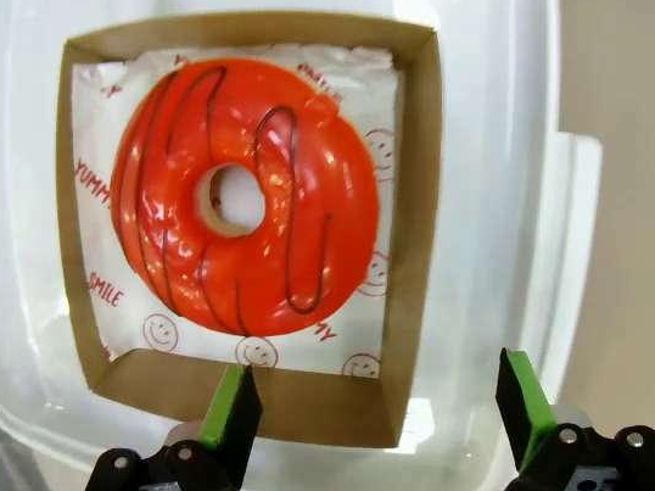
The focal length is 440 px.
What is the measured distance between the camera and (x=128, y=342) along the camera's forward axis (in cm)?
18.0

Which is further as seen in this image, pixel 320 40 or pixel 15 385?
pixel 15 385

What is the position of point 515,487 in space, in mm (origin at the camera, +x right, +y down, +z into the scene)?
(38, 50, 75)

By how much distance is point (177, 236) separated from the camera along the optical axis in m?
0.133

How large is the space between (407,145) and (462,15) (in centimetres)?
5.2

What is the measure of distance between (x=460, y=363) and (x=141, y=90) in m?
0.159

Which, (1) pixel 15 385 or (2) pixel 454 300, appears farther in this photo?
(1) pixel 15 385

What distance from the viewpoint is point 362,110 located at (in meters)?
0.139

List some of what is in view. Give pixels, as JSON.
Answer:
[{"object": "donut", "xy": [246, 229]}]

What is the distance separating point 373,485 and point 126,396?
113 millimetres

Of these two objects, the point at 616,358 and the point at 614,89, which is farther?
the point at 616,358

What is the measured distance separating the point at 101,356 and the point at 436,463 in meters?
0.153

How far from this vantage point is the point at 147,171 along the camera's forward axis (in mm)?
127

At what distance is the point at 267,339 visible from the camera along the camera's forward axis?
0.581 feet

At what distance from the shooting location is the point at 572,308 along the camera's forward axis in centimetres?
13.2

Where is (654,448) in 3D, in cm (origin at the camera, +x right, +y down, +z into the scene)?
(7.6, 4.9, 7.6)

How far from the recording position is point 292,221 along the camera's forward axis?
0.124 meters

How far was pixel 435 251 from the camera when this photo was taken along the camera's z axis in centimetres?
15.6
